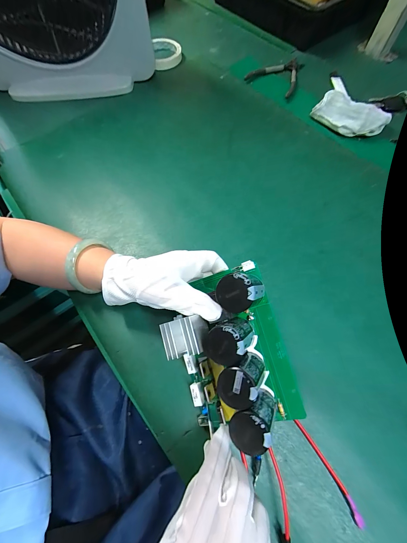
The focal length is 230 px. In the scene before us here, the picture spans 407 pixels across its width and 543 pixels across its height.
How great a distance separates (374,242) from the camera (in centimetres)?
34.8

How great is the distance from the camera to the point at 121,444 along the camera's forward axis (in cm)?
30.6

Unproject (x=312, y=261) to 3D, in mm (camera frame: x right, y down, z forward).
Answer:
(158, -14, 336)

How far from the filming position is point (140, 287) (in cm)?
24.5

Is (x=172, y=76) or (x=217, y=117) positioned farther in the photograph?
(x=172, y=76)

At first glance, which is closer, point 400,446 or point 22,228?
point 400,446

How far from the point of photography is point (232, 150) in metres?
0.415

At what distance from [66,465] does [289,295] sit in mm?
359

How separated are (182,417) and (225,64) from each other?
0.712 meters

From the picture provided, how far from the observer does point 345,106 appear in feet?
1.411

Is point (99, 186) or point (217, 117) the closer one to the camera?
point (99, 186)

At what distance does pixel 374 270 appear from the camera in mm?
333

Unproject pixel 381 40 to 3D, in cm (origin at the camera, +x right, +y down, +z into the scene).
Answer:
(39.1, -50.6, 50.8)

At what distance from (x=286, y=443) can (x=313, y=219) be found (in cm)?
30.1

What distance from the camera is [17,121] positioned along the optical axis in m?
0.467

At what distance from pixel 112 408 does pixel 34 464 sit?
4.75 inches

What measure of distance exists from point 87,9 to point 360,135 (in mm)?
526

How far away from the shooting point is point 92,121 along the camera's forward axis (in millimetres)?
455

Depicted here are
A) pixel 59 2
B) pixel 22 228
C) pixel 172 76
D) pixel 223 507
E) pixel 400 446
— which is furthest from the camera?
pixel 172 76

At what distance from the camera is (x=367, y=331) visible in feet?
0.988

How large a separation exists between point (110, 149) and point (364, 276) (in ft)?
1.567

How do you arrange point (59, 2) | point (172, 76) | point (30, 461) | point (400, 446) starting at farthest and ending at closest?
point (172, 76), point (59, 2), point (400, 446), point (30, 461)

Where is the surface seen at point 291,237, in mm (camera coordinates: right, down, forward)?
(133, -51, 349)
